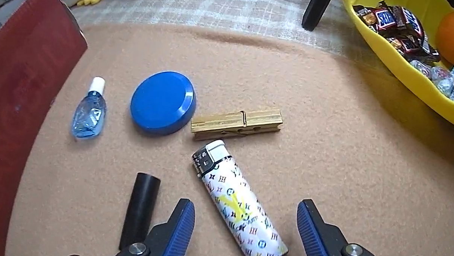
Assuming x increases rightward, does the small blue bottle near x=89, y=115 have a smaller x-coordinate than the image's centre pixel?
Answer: Yes
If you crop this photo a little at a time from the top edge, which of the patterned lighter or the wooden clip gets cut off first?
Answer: The wooden clip
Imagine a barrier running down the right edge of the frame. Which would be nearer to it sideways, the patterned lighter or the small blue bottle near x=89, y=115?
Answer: The patterned lighter
